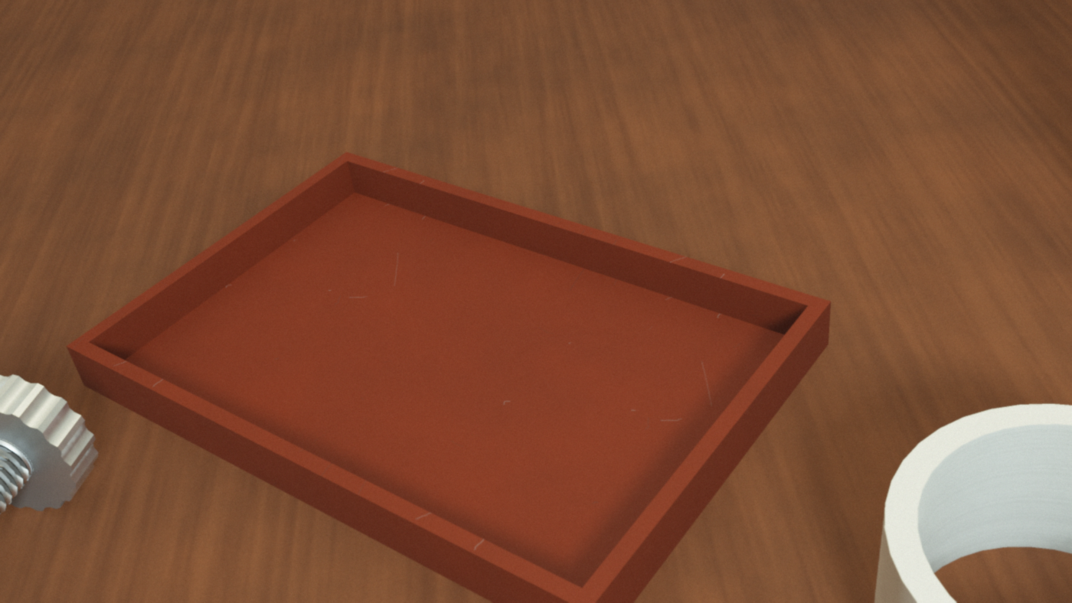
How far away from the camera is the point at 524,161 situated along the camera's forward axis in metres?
0.529

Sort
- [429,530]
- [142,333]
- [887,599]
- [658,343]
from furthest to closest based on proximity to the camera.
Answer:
[142,333] → [658,343] → [429,530] → [887,599]

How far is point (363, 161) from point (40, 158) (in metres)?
0.185

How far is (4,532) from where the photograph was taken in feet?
1.246

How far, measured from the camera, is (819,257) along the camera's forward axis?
0.450 meters

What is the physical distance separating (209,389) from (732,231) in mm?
209

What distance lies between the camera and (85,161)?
0.572 metres

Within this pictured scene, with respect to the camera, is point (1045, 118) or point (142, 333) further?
point (1045, 118)

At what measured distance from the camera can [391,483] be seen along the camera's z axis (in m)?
0.375

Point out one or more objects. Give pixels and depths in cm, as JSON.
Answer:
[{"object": "tray", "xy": [465, 376], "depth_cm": 41.2}]

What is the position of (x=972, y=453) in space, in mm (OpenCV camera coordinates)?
(113, 39, 306)

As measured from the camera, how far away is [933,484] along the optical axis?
0.987 ft

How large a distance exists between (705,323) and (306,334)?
14.8 centimetres

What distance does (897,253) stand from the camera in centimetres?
44.7

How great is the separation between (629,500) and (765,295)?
0.094m

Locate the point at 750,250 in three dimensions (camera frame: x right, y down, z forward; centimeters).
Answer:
(8.3, -2.0, 45.8)

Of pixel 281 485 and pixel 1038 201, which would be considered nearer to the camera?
pixel 281 485

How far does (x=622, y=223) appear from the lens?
0.482 metres
